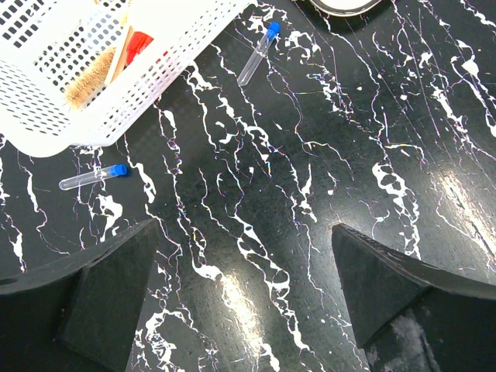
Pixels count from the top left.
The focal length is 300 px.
choose left or right: which way must the white basket at (x=47, y=46) move to be horizontally centred in the image?
[A] right
[B] left
A
Choose left or right: which side of the blue cap at (x=273, y=31) is the hand on in the photo?
[A] left
[B] right
A
